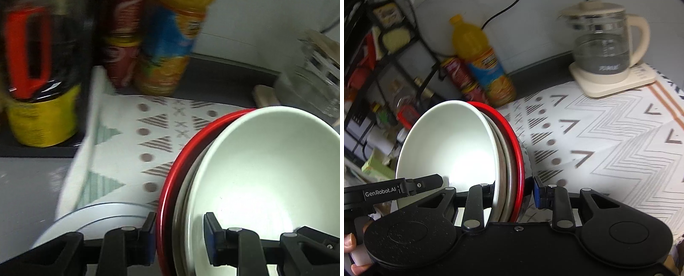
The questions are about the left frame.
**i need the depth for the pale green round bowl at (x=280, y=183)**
188 mm

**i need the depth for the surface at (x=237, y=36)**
468 mm

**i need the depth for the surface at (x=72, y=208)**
258 mm

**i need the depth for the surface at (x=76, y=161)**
280 mm

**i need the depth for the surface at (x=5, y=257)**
215 mm

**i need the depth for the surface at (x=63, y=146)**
299 mm

